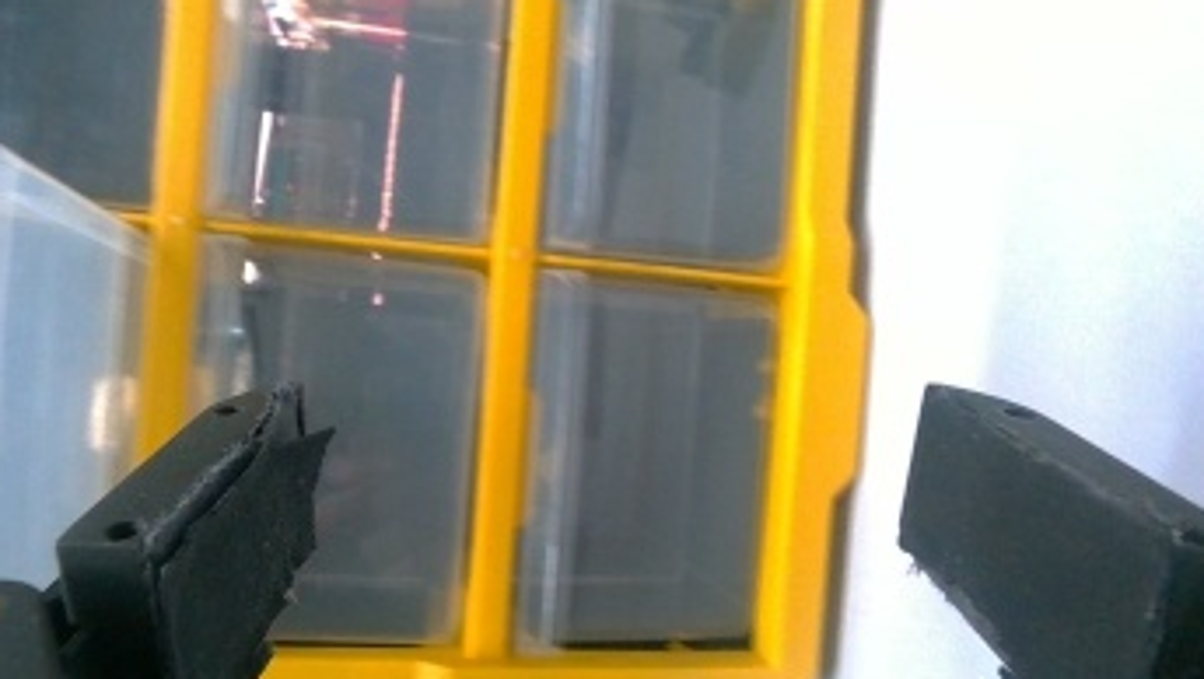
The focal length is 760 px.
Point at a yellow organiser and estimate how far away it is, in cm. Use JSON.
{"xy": [495, 211], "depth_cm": 23.0}
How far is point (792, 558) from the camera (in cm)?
24.2
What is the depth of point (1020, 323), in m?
0.186
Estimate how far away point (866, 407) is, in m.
0.243
